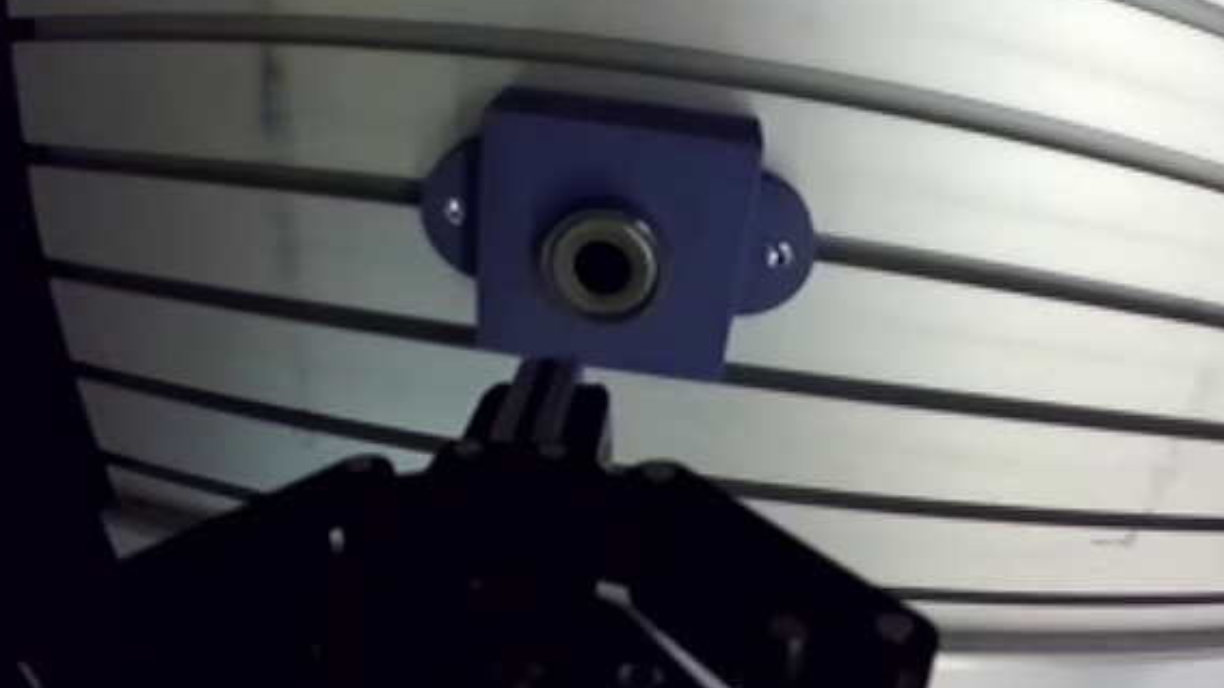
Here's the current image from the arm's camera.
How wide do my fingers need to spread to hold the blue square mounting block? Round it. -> 0.07 meters.
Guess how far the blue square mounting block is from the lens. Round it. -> 0.22 meters.
